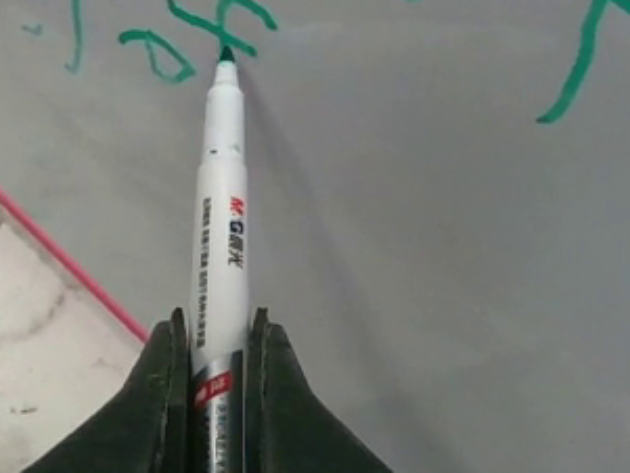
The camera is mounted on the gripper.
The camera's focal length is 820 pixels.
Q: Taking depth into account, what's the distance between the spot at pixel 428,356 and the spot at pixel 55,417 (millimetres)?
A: The vector from the spot at pixel 428,356 to the spot at pixel 55,417 has a length of 177 mm.
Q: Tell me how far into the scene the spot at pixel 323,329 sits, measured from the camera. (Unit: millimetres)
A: The spot at pixel 323,329 sits 229 mm from the camera.
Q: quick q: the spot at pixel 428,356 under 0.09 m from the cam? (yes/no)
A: no
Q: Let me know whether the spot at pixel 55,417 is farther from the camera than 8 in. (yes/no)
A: yes
